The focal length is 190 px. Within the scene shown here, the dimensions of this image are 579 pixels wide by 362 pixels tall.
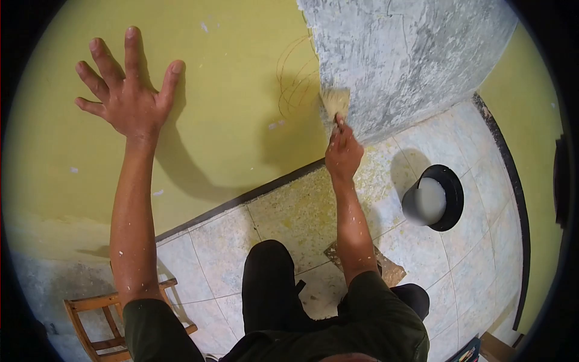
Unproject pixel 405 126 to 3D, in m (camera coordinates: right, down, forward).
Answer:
(0.575, -0.263, 0.725)

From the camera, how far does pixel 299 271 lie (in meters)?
0.744

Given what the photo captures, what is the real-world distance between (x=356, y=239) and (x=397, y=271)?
0.504 m

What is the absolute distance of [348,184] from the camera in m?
0.381

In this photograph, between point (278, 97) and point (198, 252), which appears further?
point (198, 252)

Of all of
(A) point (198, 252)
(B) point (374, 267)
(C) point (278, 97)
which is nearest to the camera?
(C) point (278, 97)

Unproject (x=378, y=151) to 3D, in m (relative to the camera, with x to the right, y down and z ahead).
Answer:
(0.433, -0.140, 0.775)

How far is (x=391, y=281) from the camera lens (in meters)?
0.635

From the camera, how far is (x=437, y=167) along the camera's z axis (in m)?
0.519

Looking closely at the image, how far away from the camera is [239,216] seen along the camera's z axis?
2.795 feet

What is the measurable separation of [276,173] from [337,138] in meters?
0.383

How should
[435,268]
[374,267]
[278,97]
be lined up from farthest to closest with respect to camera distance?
[435,268], [374,267], [278,97]

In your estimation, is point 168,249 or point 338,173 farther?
point 168,249

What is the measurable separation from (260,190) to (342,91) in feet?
1.915

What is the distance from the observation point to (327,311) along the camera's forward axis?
66.3 cm

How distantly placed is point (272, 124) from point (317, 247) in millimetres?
565

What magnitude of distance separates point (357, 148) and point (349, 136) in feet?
0.096

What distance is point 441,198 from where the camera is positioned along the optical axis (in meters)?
0.530

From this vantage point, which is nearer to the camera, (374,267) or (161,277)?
(374,267)

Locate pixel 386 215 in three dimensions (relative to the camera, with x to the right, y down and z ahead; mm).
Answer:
(436, 147, 711)

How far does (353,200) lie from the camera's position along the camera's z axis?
1.272ft

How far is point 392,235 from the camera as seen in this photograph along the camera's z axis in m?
0.686

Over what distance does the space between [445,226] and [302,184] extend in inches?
25.15
